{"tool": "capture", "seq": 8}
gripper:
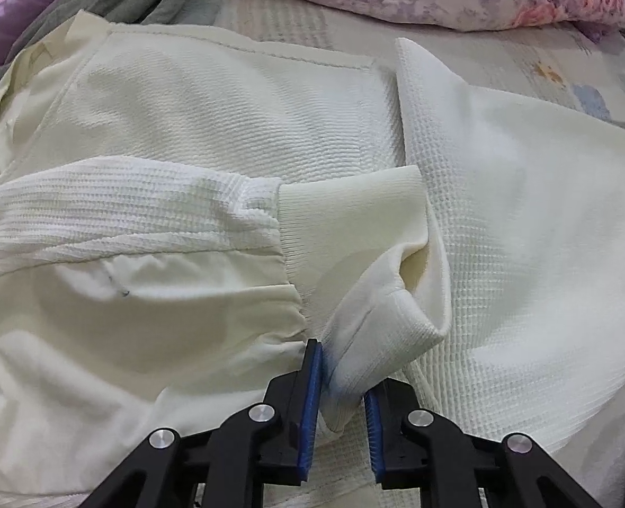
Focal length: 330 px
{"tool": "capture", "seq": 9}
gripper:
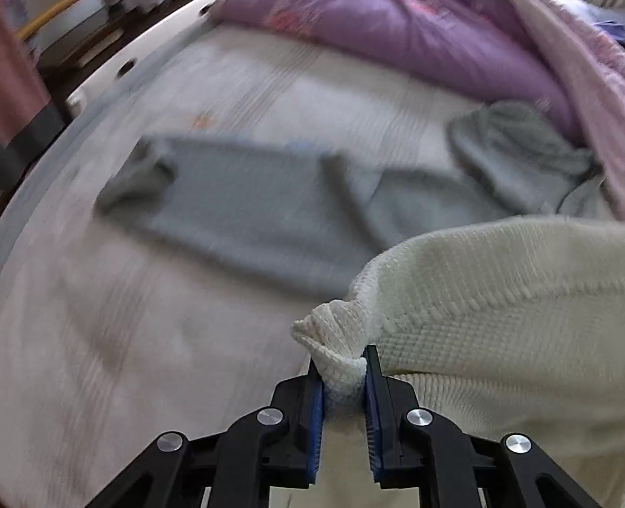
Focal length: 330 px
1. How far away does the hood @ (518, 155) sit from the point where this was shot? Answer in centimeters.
37.8 cm
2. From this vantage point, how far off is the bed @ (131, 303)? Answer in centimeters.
27.5 cm
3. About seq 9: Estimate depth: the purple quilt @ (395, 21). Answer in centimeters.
43.0 cm
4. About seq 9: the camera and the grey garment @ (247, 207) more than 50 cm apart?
no
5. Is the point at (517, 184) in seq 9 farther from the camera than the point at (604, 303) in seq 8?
yes
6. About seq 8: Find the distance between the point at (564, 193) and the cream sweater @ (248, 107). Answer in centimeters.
15.4 cm
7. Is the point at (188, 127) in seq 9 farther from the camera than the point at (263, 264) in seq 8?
yes
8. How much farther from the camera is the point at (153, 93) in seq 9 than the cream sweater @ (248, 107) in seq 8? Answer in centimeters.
27.4 cm
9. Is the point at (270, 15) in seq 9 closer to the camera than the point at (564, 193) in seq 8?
no
